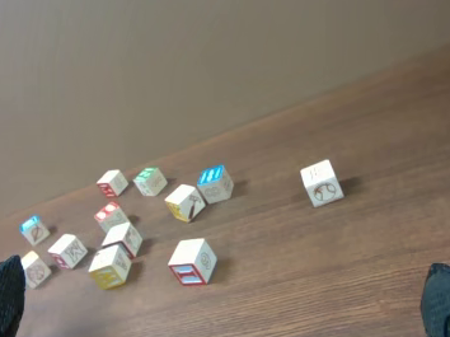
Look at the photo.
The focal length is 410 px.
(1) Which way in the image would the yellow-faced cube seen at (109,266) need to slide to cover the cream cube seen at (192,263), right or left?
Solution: right
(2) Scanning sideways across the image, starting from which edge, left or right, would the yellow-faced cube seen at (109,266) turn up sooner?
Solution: left
